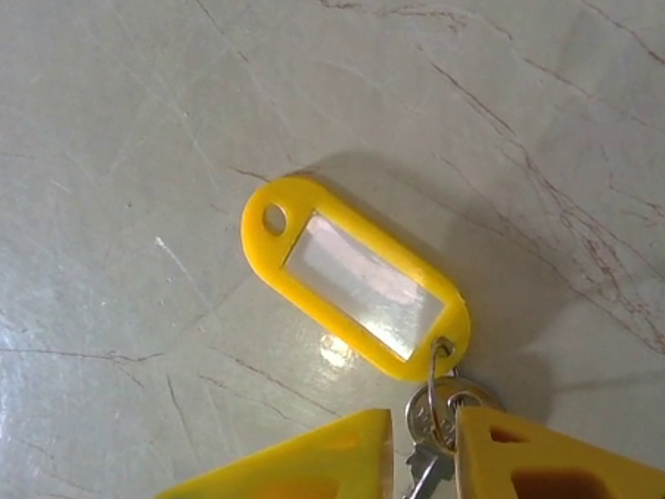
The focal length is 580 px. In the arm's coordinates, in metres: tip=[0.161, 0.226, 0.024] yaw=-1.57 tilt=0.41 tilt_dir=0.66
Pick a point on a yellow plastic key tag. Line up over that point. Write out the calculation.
Yellow plastic key tag: pixel (357, 279)
Spot straight below the gripper: (439, 406)
Error right in the picture ~ -0.016 m
Error up in the picture ~ 0.022 m
Picture right, in the arm's axes = (cos(yaw), sin(yaw)) = (cos(-1.57), sin(-1.57)) = (0.001, -1.000)
Picture up, in the arm's axes = (-sin(yaw), cos(yaw)) = (1.000, 0.001)
Move = error right * picture right + error up * picture up = -0.016 * (0.001, -1.000) + 0.022 * (1.000, 0.001) = (0.022, 0.016) m
New position = tip + move = (0.161, 0.226) + (0.022, 0.016) = (0.183, 0.242) m
Distance to move = sqrt(0.022**2 + 0.016**2) = 0.027 m
Lined up already (within 0.02 m)? 0.027 >= 0.02, so no
